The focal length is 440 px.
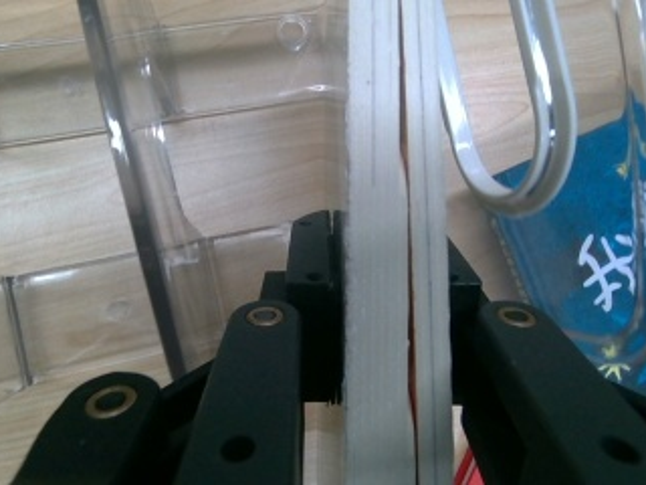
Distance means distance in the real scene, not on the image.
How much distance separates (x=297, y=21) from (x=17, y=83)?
0.420ft

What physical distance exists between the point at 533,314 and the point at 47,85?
0.209m

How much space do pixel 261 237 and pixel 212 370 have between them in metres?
0.142

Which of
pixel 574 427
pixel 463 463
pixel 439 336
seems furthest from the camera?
pixel 463 463

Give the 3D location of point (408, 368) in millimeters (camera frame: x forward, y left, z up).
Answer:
(72, -14, -21)

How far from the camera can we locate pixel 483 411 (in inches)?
2.95

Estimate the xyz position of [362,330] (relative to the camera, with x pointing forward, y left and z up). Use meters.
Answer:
(0.071, -0.006, -0.014)

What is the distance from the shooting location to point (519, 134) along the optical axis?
9.00 inches

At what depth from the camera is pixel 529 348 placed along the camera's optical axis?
6.6cm

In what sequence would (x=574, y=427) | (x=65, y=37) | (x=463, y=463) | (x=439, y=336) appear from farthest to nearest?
(x=463, y=463) → (x=65, y=37) → (x=439, y=336) → (x=574, y=427)

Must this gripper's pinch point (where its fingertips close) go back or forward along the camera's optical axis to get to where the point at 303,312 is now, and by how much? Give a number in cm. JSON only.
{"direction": "back", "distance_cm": 2.8}

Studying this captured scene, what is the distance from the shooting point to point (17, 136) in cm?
18.6

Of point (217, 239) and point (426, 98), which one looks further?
point (217, 239)

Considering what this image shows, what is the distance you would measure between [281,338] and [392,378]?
0.062 feet

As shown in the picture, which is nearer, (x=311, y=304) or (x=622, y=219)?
(x=311, y=304)

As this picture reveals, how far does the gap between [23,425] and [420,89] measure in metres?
0.207

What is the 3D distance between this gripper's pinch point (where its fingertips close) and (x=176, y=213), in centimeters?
11.3

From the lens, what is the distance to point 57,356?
0.610ft

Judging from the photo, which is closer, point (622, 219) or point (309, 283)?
point (309, 283)

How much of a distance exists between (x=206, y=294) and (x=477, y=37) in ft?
0.613

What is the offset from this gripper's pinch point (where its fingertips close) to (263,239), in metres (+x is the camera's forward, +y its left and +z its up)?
(0.091, 0.036, 0.003)

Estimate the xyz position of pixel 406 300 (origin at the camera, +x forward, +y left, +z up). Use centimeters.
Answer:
(7.3, -1.4, -1.0)

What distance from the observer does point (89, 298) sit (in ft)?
0.619

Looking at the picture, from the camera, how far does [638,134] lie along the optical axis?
20.8cm

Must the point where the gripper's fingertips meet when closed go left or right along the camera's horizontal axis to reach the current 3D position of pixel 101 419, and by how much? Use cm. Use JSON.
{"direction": "left", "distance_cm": 3.7}

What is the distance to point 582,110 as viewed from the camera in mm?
236

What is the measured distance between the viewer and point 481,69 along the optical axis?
0.226 metres
